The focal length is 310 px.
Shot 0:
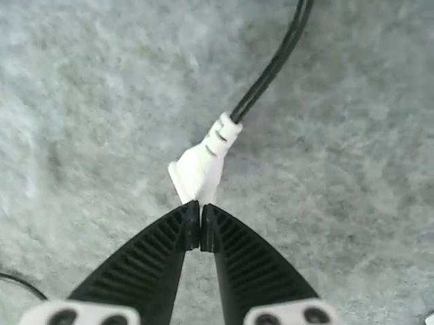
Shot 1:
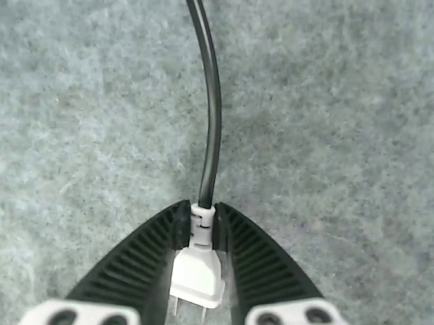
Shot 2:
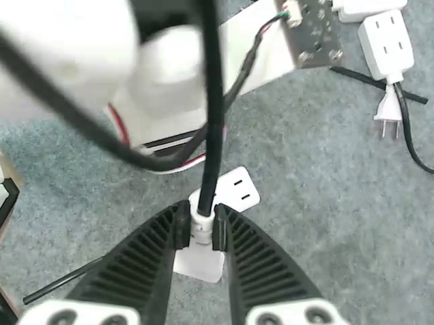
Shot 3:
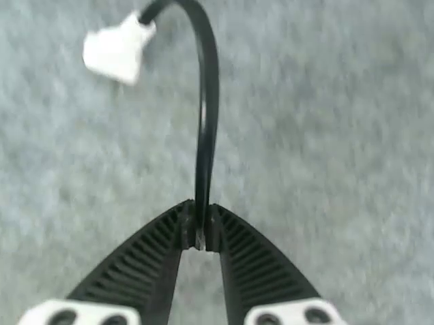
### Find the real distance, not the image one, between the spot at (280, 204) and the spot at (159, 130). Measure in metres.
0.084

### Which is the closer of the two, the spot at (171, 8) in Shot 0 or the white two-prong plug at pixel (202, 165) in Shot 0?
spot at (171, 8) in Shot 0

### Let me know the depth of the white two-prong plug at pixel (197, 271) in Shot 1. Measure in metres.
0.121

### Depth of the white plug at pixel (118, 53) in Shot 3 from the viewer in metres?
0.150

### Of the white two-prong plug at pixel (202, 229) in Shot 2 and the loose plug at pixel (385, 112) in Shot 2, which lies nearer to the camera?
white two-prong plug

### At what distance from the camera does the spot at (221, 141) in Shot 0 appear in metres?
0.121

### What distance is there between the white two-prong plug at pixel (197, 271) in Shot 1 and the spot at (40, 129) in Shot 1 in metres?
0.085

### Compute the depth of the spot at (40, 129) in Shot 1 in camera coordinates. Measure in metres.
0.126

